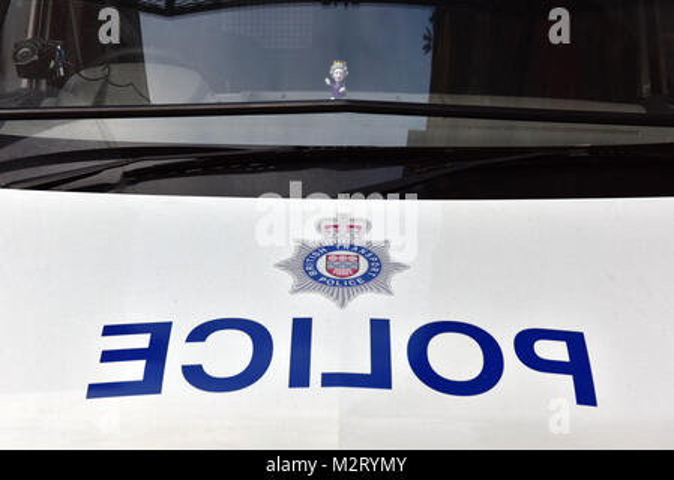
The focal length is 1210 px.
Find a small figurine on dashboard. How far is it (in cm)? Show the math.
Location: (338, 80)
Opposite edges: (337, 98), (340, 60)
Span in pixels = sqrt((340 - 337)**2 + (98 - 60)**2) = 38 px
Real span ~ 8.5 cm
Depth = focal length * real span / span in pixels = 1210 * 8.5 / 38 = 270.7 cm
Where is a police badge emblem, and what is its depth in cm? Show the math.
Location: (341, 263)
Opposite edges: (276, 264), (407, 266)
Span in pixels = sqrt((407 - 276)**2 + (266 - 264)**2) = 131 px
Real span ~ 26.9 cm
Depth = focal length * real span / span in pixels = 1210 * 26.9 / 131 = 248.5 cm
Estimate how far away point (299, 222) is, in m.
2.58
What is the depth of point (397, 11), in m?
2.75
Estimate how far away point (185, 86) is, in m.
2.76
